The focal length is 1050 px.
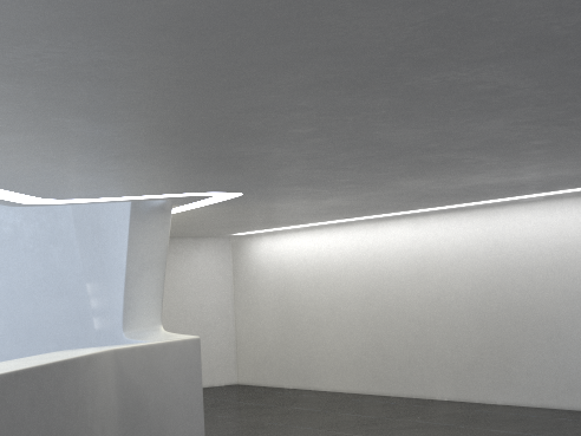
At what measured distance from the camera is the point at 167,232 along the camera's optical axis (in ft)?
57.3

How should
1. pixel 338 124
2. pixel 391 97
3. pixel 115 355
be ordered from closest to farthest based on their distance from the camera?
pixel 391 97 → pixel 338 124 → pixel 115 355

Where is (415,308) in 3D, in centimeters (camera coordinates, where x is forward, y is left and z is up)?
(2225, -259, -192)

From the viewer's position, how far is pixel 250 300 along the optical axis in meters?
26.7

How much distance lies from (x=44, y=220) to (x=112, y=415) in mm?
7401

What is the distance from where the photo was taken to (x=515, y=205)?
66.5 ft

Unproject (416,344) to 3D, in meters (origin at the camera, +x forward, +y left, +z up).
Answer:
(22.22, -2.63, -2.66)

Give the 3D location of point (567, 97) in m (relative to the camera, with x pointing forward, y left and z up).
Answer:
(9.49, -2.37, 1.02)

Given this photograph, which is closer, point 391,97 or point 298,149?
point 391,97

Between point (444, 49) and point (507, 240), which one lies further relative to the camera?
point (507, 240)

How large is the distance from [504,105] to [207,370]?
18.1 m

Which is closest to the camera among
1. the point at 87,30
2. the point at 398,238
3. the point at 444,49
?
the point at 87,30

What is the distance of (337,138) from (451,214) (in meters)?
10.9

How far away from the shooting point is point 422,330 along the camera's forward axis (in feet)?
72.5

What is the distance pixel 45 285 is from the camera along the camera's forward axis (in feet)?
68.5

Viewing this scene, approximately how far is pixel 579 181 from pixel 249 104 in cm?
964

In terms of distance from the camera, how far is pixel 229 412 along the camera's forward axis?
20.7m

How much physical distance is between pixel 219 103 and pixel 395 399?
48.4ft

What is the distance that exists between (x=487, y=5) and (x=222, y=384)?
21628mm

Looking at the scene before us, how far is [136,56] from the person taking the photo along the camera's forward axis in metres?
6.45

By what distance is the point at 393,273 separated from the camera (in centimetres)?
2275

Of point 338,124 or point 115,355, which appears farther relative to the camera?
point 115,355

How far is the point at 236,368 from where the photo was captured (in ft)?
89.2
